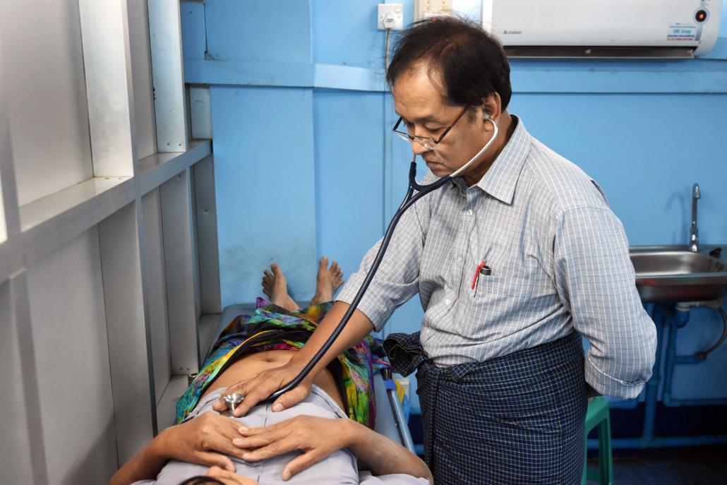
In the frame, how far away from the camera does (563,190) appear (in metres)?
1.11

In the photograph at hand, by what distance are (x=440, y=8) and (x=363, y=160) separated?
59 cm

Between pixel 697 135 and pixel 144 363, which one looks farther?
pixel 697 135

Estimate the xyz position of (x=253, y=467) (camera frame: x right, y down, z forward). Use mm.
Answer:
(-173, 354, 1001)

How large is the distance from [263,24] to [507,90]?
1240mm

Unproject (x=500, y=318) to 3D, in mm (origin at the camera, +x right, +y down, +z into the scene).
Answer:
(258, 142, 1197)

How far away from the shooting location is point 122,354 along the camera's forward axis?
1.39 meters

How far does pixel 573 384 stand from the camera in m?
1.27

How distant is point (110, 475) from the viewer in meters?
1.39

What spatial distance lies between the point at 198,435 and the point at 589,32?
1.91 m

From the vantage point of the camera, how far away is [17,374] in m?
0.84

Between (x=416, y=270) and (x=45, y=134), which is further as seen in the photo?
(x=416, y=270)

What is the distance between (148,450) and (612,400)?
2.11 meters

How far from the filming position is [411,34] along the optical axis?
116cm

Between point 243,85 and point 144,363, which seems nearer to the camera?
point 144,363

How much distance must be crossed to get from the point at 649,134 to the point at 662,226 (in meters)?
0.37

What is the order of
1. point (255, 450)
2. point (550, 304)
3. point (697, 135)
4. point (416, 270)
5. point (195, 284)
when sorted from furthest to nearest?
point (697, 135) > point (195, 284) > point (416, 270) > point (550, 304) > point (255, 450)

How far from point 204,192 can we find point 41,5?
1.24 m

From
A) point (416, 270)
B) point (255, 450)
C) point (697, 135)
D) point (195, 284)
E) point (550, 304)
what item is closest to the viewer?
point (255, 450)

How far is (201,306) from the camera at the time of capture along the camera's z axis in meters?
2.43

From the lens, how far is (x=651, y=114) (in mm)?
2436

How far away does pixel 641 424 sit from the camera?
2672mm

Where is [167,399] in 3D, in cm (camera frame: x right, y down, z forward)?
(-55, 44, 179)
